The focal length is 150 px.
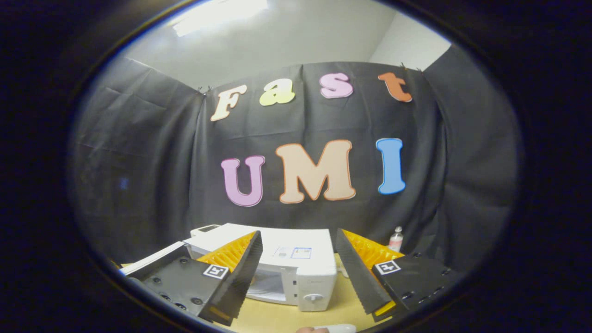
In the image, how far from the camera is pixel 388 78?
64.5 cm

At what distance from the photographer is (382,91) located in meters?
0.657

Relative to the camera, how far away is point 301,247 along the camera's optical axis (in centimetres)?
34.9

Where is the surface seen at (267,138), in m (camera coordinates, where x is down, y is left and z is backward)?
(-0.192, 0.158, -0.763)

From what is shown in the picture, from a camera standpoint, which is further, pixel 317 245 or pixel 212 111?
pixel 212 111

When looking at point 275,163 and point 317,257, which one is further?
point 275,163

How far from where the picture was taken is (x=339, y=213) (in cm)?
66.2

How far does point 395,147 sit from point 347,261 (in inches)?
29.09

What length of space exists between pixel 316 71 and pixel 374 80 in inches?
14.84

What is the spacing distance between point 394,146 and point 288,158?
1.814 ft

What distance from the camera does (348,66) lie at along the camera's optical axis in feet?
2.347

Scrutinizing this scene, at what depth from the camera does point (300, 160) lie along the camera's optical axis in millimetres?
716

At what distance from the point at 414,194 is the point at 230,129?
44.38 inches

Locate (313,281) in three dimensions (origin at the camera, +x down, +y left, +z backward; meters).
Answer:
(0.262, -0.034, -0.222)

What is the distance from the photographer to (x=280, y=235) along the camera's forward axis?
44.9cm

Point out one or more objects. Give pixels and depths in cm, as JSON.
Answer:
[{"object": "small bottle", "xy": [396, 239], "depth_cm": 47.2}]

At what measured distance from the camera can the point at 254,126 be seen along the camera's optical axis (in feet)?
2.572

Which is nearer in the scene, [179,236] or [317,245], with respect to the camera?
[317,245]
